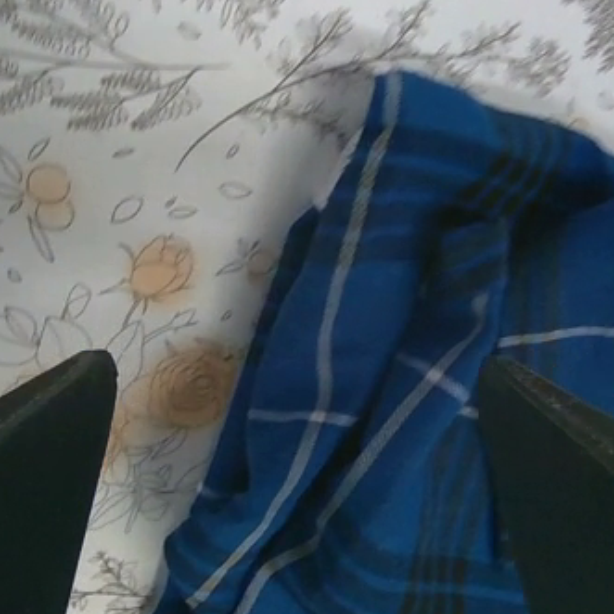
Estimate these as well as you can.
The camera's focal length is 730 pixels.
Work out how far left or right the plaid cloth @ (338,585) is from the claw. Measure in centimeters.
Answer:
Right by 1.2 cm.
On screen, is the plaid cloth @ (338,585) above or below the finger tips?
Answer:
Below.
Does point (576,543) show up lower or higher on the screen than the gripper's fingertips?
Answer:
Lower.
